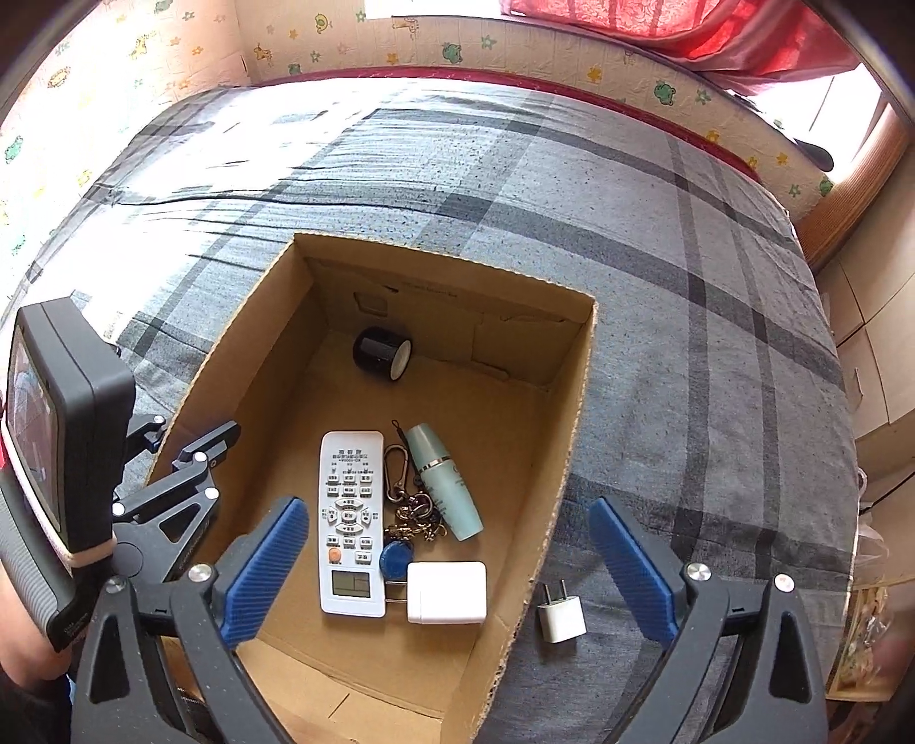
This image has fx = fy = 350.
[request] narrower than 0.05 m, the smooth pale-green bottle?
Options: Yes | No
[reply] Yes
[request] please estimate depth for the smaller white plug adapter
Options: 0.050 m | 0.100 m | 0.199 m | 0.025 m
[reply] 0.199 m
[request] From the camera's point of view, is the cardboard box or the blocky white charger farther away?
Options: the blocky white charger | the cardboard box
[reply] the blocky white charger
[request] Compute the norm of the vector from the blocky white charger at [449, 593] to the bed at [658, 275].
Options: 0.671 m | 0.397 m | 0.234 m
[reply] 0.397 m
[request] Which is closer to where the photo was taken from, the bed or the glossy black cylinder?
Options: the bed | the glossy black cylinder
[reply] the glossy black cylinder
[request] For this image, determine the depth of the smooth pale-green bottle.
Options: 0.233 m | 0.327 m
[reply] 0.233 m
